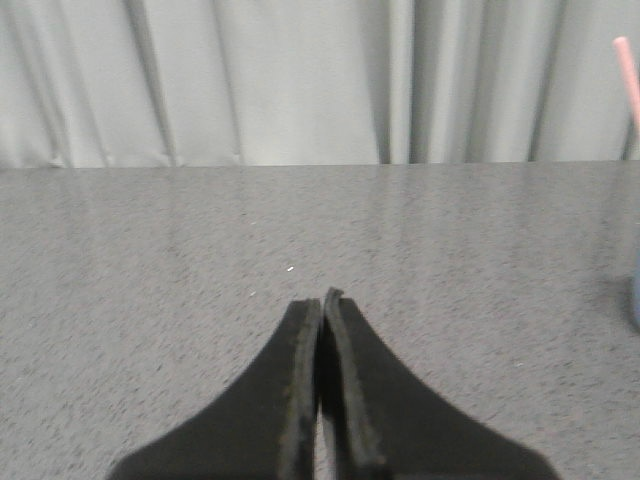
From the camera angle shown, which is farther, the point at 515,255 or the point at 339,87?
the point at 339,87

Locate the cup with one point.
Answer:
[634, 301]

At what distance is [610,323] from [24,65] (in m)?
0.699

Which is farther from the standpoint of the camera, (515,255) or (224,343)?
(515,255)

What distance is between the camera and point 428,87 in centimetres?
68.8

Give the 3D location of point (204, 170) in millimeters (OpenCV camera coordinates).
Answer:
(-160, -65, 673)

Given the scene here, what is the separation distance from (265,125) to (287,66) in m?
0.085

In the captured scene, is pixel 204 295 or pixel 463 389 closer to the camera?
pixel 463 389

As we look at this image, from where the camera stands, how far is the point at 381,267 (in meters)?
0.452

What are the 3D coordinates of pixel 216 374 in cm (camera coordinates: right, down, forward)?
(-7.0, 10.5, 33.1)

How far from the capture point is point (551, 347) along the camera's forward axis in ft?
1.166

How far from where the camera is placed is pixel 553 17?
647 millimetres

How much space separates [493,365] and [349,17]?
0.450m

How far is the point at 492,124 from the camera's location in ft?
2.329

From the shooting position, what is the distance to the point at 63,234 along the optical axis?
510mm

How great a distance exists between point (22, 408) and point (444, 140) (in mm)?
585

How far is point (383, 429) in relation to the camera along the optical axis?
0.065 m

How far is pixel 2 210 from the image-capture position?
56.1cm
